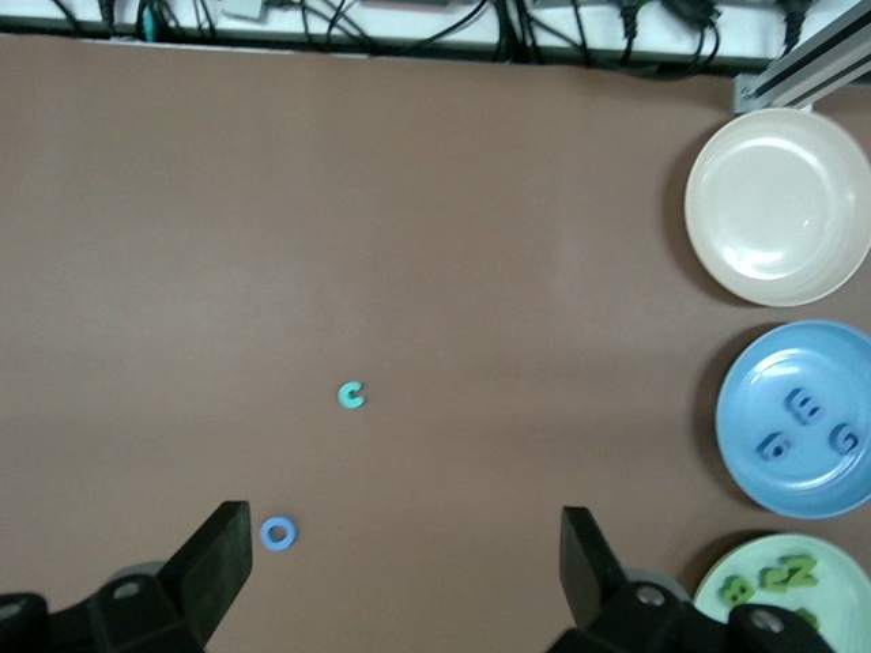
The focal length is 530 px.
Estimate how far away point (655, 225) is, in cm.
54.0
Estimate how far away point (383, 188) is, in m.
0.526
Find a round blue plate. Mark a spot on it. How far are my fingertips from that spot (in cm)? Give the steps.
Where the fingertips would meet: at (406, 531), depth ≈ 16.4 cm
Round blue plate: at (794, 425), depth ≈ 54.4 cm
Ahead = object depth − fingertip depth = 54.4 − 16.4 = 38.0 cm
Right of the fingertips ≈ 37.9 cm
Down from the fingertips ≈ 3.4 cm
Distance = √(ahead² + right² + down²) = √(38.0² + 37.9² + 3.4²) = 53.8 cm
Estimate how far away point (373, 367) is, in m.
0.524
